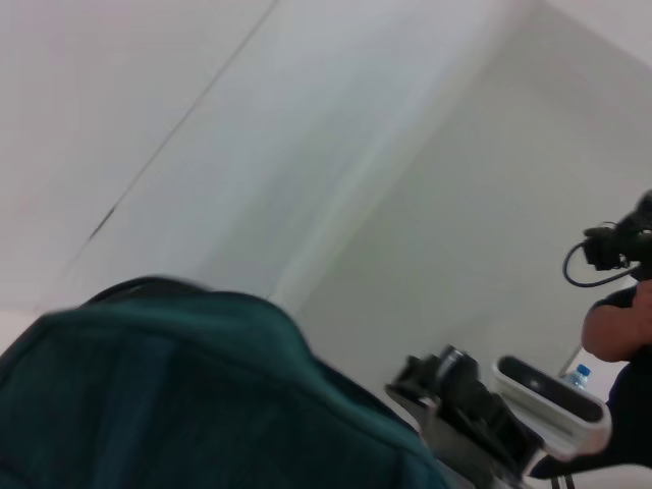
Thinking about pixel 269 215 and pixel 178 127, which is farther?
pixel 269 215

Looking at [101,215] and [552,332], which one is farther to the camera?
[552,332]

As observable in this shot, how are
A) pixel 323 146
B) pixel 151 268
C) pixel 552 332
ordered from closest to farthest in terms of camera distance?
pixel 151 268
pixel 323 146
pixel 552 332

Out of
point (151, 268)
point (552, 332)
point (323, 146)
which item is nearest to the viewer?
point (151, 268)

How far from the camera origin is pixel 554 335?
178.1 centimetres

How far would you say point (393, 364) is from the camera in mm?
1760

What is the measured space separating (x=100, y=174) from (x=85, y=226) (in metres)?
0.072

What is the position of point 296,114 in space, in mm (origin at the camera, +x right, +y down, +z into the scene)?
(-35, -204, 949)

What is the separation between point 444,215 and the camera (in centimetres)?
180.8

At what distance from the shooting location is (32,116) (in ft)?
1.737

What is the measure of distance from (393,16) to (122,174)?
0.549 meters

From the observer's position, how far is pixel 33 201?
1.966 ft

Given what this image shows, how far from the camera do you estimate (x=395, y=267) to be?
5.891ft

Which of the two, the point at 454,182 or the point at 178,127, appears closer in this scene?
the point at 178,127

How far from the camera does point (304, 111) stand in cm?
96.2

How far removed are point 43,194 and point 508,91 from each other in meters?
1.525

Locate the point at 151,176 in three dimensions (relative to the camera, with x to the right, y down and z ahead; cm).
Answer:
(-19.9, -8.4, 73.5)

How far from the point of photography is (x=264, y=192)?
1.042 meters

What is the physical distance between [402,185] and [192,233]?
1000 mm

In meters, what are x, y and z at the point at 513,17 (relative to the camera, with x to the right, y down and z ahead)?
(0.521, -0.619, 1.685)

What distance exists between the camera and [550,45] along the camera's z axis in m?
1.831

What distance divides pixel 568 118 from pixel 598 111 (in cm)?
8.6

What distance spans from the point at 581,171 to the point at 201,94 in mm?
1413
